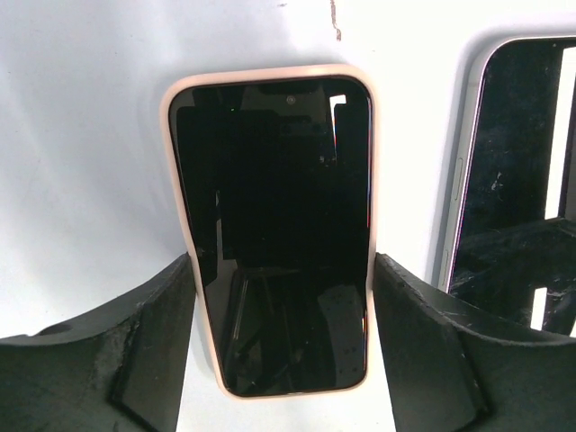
1. What's the camera's distance to the point at (417, 267)? Give it in cm. Roughly is fine.
16
2. Tell me the depth offset from the pale pink phone case at (270, 75) to the point at (136, 195). Give it in cm. Roughly is fine.
2
3. What's farther from the viewpoint: the point at (169, 113) or the point at (450, 136)?
point at (450, 136)
4. Would you say the point at (355, 112) is behind the point at (94, 253), depth-wise, from the camera's view? (Y/N)
N
5. Please tell me the depth of the point at (351, 385) as seen from the camera. Give it in cm. Roughly is fine.
17
6. Can you measure the point at (169, 113) to the pale pink phone case at (270, 75)? Give it in cm. Roughly is fine.
3
7. Based on this photo, what's the distance between the point at (351, 385) and the point at (417, 267)? Give it in cm. Roughly is fine.
7
